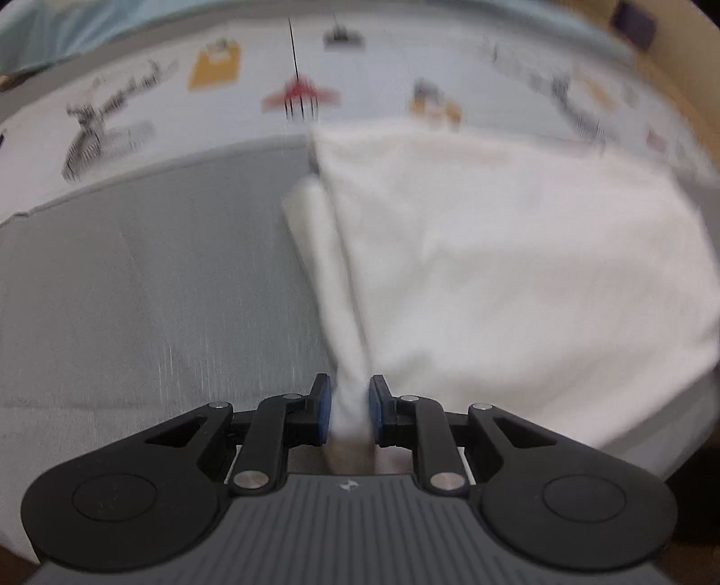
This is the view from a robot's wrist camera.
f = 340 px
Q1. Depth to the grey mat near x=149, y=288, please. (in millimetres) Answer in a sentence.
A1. That's 206 millimeters.

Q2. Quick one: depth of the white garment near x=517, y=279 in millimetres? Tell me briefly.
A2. Roughly 198 millimeters.

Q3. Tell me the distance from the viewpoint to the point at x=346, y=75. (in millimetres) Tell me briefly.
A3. Roughly 309 millimeters.

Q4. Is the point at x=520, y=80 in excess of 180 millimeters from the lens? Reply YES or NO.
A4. YES.

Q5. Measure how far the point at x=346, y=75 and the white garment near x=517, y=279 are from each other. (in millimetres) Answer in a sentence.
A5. It's about 285 millimeters.

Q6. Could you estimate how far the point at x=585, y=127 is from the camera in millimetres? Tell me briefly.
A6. Around 328 millimeters.

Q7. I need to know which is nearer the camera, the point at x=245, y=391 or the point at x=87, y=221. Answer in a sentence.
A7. The point at x=245, y=391 is nearer.

